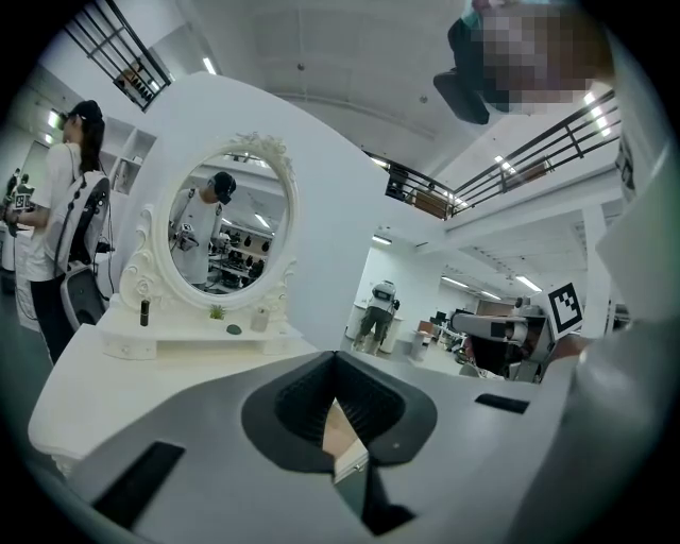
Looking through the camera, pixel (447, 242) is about 272 cm away.
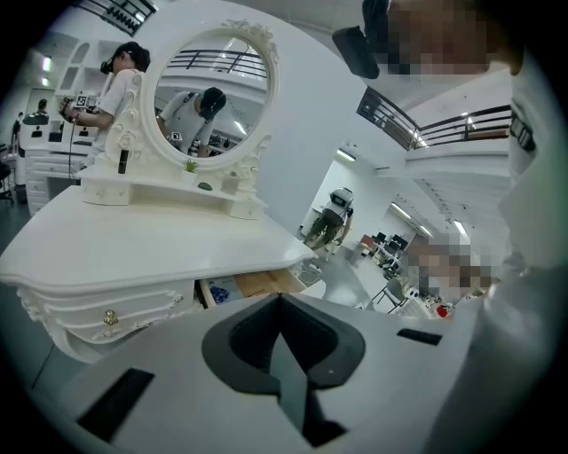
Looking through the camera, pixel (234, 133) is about 51 cm away.
